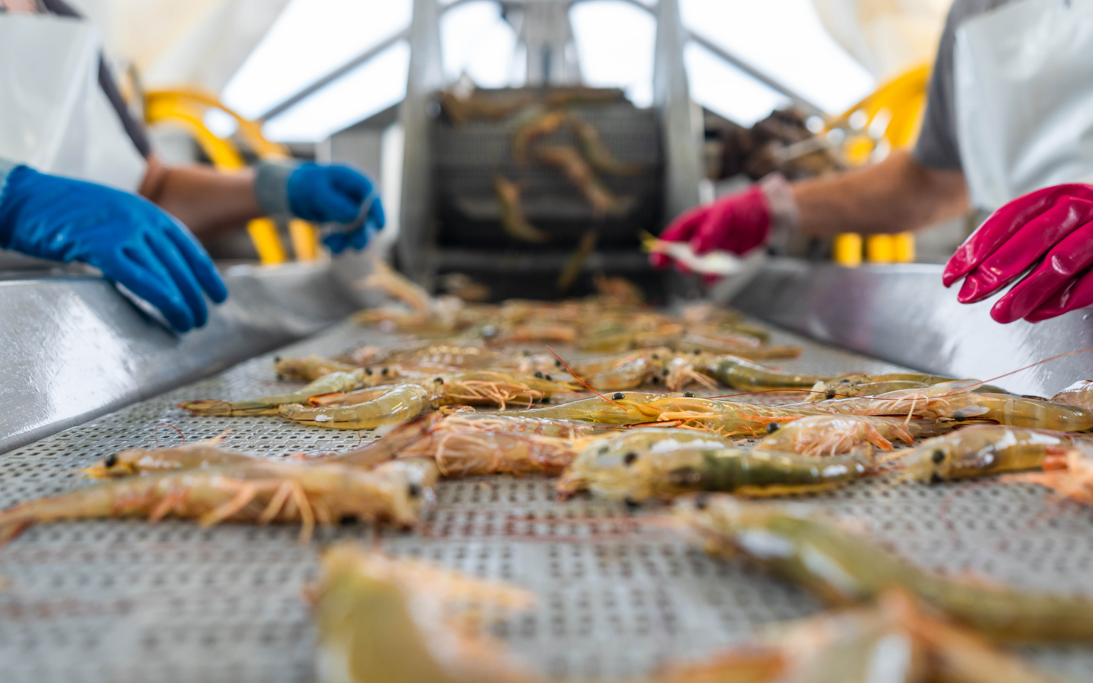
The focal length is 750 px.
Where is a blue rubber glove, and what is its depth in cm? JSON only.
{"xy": [322, 199], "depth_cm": 80.2}
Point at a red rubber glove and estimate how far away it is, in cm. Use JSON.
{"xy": [721, 225], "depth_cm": 85.8}
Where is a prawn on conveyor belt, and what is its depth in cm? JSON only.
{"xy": [697, 468], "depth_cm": 35.9}
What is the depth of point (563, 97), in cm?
107.1
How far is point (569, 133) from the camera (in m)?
1.044
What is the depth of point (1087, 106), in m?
0.585
